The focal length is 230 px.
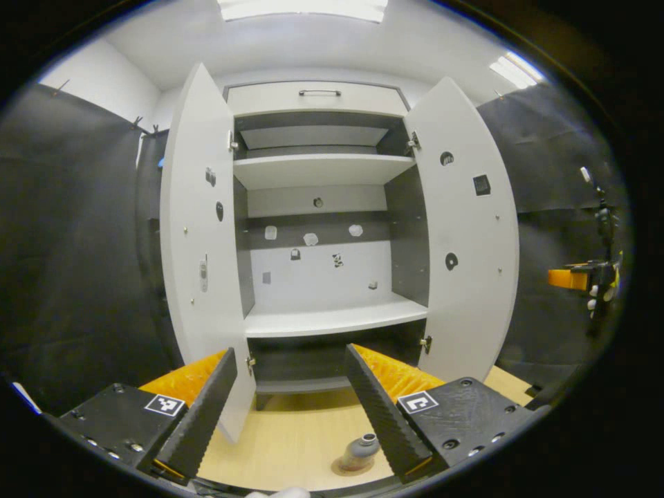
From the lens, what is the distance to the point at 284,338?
2.231 ft

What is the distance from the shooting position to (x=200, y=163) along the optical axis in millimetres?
254

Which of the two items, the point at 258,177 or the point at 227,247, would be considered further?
the point at 258,177

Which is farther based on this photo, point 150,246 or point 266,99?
point 150,246

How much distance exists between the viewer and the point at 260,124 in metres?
0.491

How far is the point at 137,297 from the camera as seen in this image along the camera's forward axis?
673 millimetres

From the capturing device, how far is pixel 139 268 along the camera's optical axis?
28.19 inches

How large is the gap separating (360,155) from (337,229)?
0.299 metres

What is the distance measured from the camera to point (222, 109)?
1.077 ft

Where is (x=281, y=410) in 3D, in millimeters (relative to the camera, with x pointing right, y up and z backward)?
(-116, -531, -466)

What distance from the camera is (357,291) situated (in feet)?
2.421

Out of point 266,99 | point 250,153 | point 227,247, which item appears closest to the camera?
point 227,247

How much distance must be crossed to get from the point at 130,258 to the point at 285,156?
84.2cm

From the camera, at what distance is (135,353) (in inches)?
22.42

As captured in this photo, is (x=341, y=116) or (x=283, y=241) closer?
(x=341, y=116)

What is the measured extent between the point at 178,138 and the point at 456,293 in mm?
552

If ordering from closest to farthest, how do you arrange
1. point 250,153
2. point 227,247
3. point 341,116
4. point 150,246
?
1. point 227,247
2. point 341,116
3. point 250,153
4. point 150,246

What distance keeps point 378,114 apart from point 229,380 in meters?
0.665

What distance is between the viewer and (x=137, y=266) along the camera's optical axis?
70.7 cm

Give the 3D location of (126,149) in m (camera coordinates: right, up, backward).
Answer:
(-0.925, 0.556, -0.585)

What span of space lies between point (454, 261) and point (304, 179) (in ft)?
1.567

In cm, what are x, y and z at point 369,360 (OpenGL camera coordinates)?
(2.7, -7.9, -12.4)

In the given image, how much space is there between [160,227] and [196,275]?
8.5 centimetres
